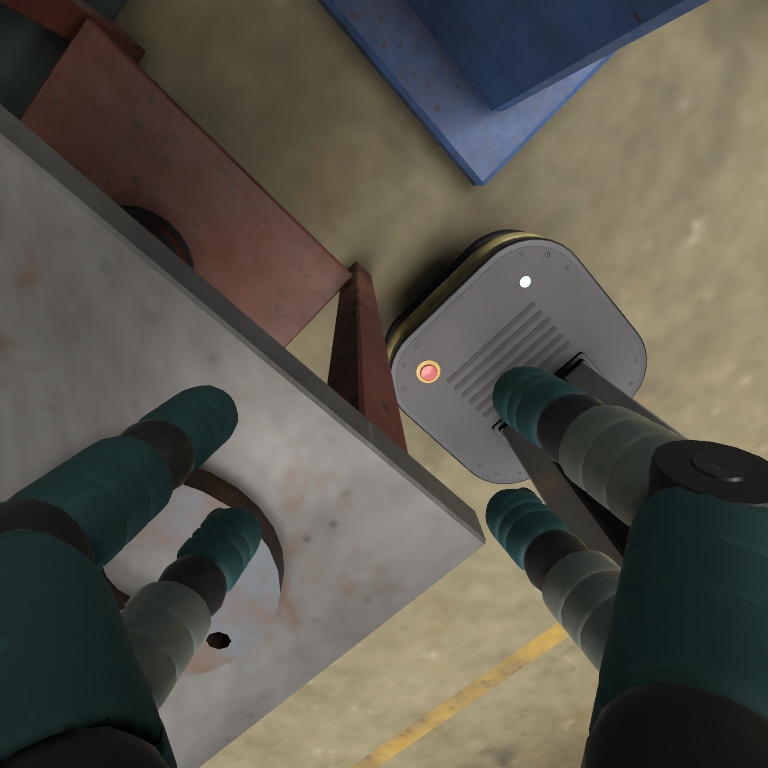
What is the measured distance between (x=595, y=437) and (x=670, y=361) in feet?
4.33

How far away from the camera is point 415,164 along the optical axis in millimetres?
992

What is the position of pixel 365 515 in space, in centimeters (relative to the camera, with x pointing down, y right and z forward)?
(7.2, -1.0, 25.6)

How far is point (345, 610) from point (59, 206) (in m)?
0.25

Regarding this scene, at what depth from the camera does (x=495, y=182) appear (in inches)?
39.97

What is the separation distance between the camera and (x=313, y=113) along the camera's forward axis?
3.101ft

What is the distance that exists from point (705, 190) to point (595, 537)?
0.88m

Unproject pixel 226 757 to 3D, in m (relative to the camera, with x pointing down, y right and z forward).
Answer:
(1.364, -0.575, 1.706)

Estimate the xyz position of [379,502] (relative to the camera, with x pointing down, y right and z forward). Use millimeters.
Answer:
(64, -2, 253)

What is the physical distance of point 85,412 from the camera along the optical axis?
0.22 metres

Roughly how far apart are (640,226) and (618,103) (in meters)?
0.26

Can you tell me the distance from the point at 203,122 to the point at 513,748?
2269 millimetres

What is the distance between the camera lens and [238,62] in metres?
0.91

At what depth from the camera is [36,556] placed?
5.9 centimetres

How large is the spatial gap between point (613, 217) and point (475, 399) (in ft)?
1.78

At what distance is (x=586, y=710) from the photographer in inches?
68.01

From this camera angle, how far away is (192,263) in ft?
2.70

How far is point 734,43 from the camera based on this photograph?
94.3 centimetres

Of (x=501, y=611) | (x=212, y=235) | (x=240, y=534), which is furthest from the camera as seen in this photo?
(x=501, y=611)

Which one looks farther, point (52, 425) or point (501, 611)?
point (501, 611)

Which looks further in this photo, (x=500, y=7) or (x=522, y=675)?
(x=522, y=675)

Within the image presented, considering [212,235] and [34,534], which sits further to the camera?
[212,235]

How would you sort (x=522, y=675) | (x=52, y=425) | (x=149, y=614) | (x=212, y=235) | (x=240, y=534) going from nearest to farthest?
(x=149, y=614), (x=240, y=534), (x=52, y=425), (x=212, y=235), (x=522, y=675)
